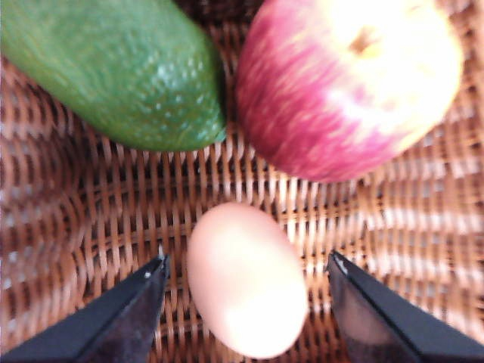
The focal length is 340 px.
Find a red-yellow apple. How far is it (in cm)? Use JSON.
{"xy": [345, 81], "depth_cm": 9.2}
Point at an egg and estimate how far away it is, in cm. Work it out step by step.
Pixel: (247, 286)
Opposite edges: (191, 293), (301, 268)
Size in pixels = sqrt((301 - 191)^2 + (293 - 268)^2) = 113 px
Physical size: about 4.2 cm
Distance from the camera = focal length * physical size / size in pixels = 340 * 4.2 / 113 = 12.6 cm
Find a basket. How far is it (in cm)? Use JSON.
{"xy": [91, 204], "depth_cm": 14.4}
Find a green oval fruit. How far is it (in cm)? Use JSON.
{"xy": [133, 67], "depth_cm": 9.9}
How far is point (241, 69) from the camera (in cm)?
11.1
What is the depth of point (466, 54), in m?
0.128
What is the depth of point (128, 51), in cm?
9.8
